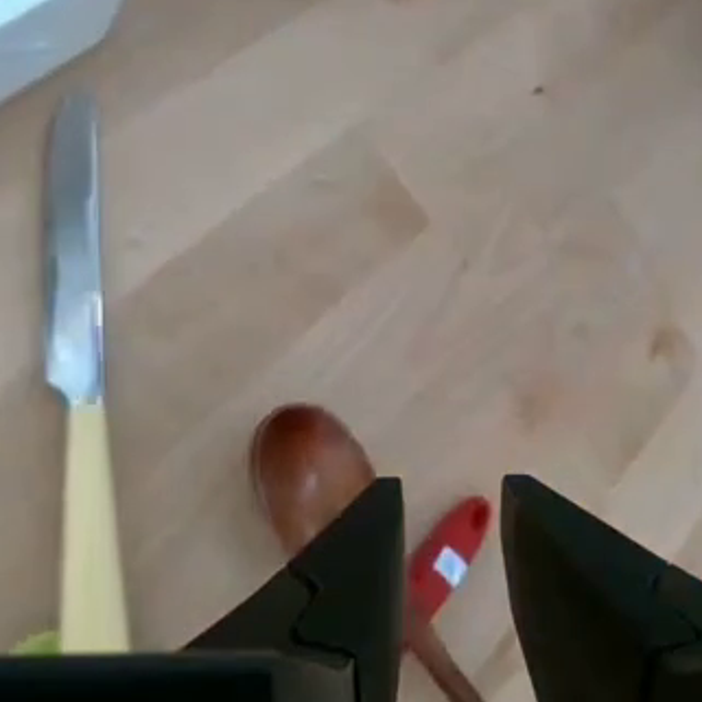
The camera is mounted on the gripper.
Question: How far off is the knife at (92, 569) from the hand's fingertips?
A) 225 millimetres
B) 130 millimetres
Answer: B

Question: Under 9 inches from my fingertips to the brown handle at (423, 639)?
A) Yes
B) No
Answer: A

